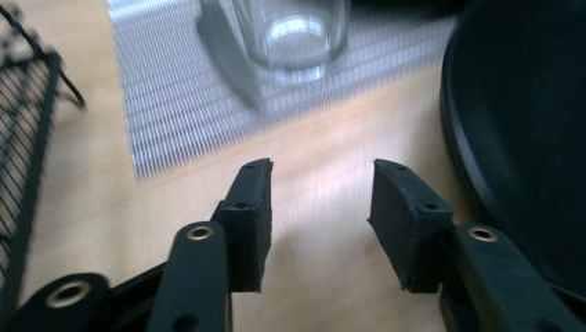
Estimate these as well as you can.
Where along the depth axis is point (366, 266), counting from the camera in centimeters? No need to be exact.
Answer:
about 11 cm
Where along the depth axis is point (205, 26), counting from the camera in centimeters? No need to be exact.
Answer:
about 20 cm
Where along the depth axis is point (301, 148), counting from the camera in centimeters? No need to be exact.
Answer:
about 14 cm
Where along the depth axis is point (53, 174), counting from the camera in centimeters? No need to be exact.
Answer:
about 14 cm
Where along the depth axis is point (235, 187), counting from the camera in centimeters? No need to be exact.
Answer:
about 8 cm
